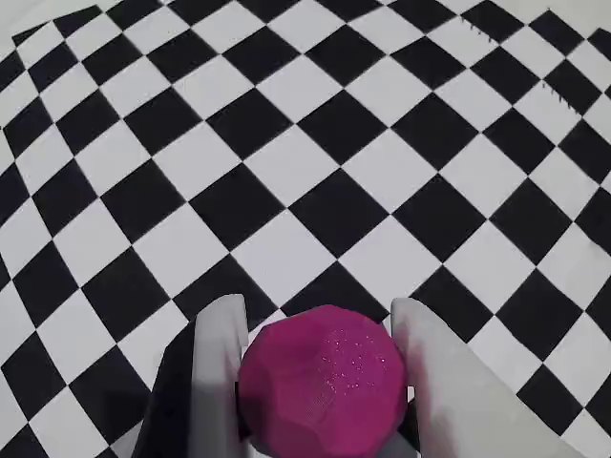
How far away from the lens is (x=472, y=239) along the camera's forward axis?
0.142 meters

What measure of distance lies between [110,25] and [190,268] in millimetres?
109

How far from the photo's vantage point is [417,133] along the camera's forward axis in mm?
155

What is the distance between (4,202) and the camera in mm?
138

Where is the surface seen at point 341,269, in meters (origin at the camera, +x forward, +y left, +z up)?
(0.137, 0.001, -0.012)

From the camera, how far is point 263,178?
0.146 m

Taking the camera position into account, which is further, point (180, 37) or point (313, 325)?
point (180, 37)

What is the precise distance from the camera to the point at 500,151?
0.154 metres

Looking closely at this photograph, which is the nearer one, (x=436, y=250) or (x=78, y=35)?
(x=436, y=250)

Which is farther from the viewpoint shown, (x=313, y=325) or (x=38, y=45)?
(x=38, y=45)

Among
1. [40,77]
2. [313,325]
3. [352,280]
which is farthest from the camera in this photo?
[40,77]

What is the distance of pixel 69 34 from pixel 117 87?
0.046m

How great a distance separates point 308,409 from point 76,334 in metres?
0.076

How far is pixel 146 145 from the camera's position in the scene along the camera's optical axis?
5.83 inches

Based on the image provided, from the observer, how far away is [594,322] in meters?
0.133

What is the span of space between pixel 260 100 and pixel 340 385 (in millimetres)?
98

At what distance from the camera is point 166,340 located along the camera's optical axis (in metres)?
0.125

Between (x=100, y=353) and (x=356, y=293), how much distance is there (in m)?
0.071

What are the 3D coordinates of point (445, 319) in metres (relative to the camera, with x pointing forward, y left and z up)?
(0.132, -0.026, -0.024)

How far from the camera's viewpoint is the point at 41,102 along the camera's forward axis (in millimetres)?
155

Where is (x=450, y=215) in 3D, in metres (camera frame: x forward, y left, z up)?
(0.144, -0.030, 0.003)

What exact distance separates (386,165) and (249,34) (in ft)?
0.225

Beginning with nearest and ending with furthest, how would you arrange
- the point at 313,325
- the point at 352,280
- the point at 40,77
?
the point at 313,325 → the point at 352,280 → the point at 40,77
